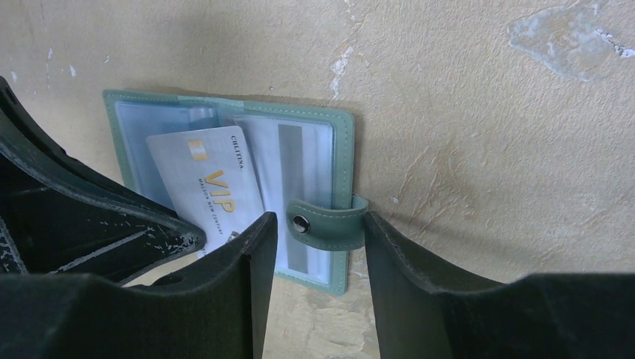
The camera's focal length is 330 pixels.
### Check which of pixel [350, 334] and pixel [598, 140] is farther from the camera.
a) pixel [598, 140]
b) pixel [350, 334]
b)

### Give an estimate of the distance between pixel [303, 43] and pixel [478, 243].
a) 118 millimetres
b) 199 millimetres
a)

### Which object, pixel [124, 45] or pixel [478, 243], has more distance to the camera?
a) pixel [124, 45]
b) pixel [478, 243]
a)

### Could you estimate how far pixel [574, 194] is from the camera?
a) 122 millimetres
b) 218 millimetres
a)

